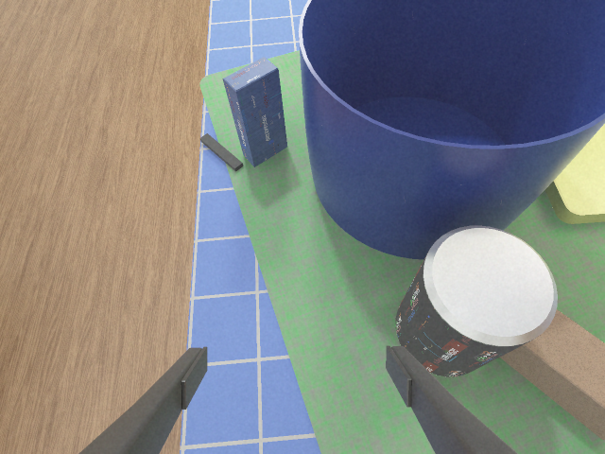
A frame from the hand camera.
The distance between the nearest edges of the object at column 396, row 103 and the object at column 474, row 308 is 0.8 in.
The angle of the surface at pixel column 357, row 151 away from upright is 0 degrees.
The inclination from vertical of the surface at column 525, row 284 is 90 degrees.
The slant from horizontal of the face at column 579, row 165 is 0 degrees.
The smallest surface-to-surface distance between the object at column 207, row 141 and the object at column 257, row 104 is 0.3 in.
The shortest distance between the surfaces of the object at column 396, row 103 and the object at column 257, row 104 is 1.0 in.
